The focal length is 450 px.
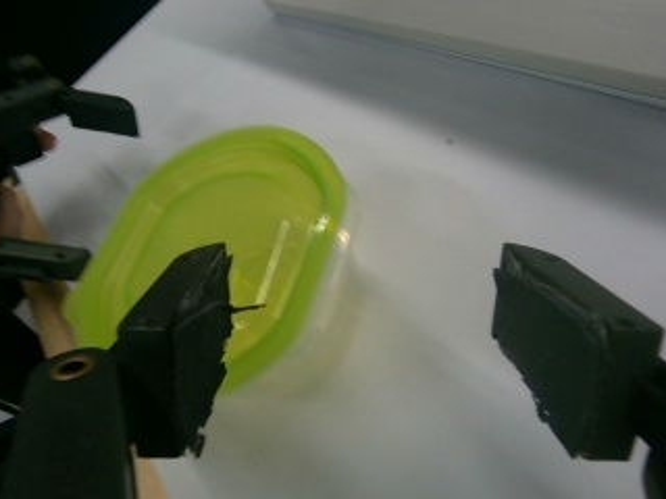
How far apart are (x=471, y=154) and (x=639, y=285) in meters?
0.085

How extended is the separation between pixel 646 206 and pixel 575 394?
0.119 m

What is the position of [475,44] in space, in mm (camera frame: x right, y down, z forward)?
(67, -97, 214)

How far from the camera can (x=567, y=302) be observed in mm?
75

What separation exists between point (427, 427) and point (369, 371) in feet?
0.098

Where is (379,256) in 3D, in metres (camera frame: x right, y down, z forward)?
(0.020, 0.003, 0.198)

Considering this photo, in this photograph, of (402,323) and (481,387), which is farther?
(402,323)

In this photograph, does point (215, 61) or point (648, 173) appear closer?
point (648, 173)

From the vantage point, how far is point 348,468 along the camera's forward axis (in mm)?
161

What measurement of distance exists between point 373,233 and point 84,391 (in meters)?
0.154

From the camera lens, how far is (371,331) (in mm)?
182

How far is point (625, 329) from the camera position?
0.217 ft

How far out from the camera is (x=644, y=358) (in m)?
0.067

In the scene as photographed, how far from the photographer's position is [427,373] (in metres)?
0.166

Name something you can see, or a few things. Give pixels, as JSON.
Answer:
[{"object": "container", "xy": [217, 240]}]

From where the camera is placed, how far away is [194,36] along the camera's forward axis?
37.7 cm

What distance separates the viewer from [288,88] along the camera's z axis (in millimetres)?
283

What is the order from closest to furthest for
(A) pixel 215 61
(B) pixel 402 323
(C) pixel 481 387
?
(C) pixel 481 387 → (B) pixel 402 323 → (A) pixel 215 61
